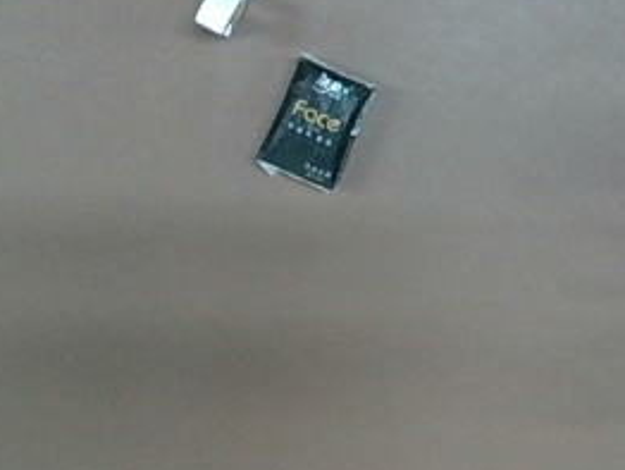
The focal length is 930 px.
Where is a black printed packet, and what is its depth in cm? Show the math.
Pixel: (316, 127)
Edges: (292, 178), (338, 73)
Span in the image = sqrt((338 - 292)^2 + (178 - 73)^2) = 115 px
Actual span ≈ 7.4 cm
Depth = focal length * actual span / span in the image = 930 * 7.4 / 115 = 59.8 cm
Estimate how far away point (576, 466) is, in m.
0.642
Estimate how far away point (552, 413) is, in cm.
63.8
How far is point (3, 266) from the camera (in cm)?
62.8
